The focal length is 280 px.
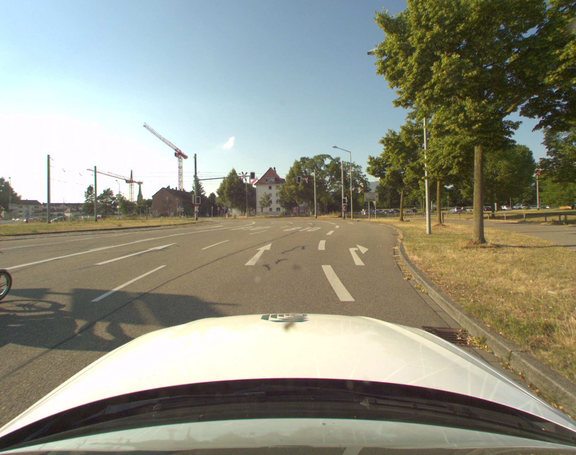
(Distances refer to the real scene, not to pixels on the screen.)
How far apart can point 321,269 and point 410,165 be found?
14189 mm

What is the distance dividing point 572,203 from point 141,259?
7050 centimetres

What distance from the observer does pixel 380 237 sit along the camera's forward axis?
14.5m

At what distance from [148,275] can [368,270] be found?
5.31 meters

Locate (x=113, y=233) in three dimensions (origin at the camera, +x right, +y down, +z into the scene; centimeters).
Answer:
(-1157, 34, 1842)

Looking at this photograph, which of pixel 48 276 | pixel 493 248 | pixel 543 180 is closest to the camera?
pixel 48 276

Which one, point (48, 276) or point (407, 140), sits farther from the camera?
point (407, 140)

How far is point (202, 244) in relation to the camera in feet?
40.3

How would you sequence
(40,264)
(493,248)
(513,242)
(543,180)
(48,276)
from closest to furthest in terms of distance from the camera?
1. (48,276)
2. (40,264)
3. (493,248)
4. (513,242)
5. (543,180)

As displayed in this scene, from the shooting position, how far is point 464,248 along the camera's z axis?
949 cm

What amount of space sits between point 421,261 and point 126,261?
8.41m

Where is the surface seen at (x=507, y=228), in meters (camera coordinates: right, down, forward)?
(12.60, 0.02, 16.63)

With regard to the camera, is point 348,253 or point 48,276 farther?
point 348,253

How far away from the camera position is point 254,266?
7.70 meters

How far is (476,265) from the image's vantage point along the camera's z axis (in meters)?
7.22

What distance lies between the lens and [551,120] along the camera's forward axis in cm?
945

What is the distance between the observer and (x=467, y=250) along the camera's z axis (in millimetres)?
9196

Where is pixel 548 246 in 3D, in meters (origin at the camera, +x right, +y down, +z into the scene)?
(8.54, 0.59, 9.57)

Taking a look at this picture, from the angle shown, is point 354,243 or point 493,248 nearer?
point 493,248

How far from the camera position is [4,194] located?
64.7m

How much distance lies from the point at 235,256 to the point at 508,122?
9.02m

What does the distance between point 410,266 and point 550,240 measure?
7750mm

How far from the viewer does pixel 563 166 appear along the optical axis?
1752cm
